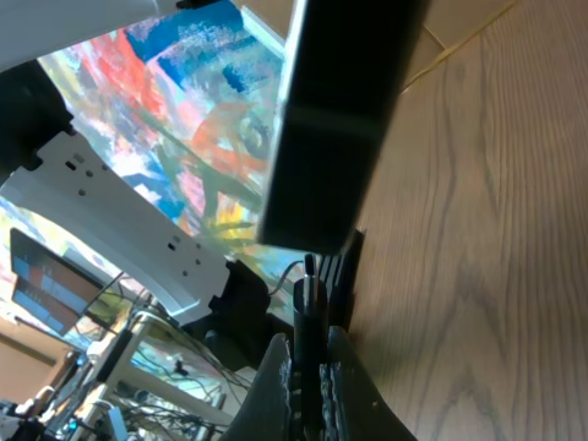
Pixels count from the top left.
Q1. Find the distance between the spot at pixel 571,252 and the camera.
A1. 297mm.

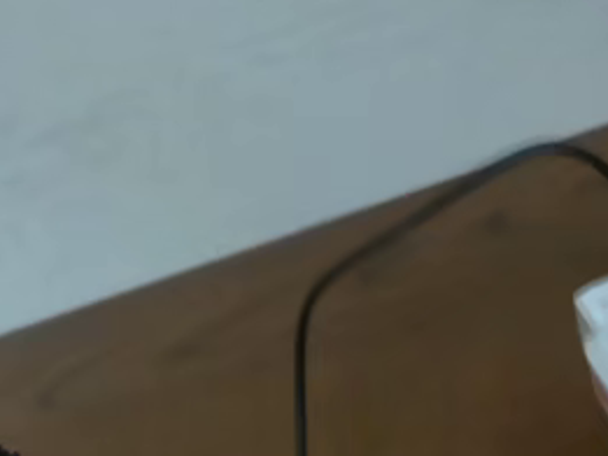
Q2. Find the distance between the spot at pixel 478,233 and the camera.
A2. 521mm.

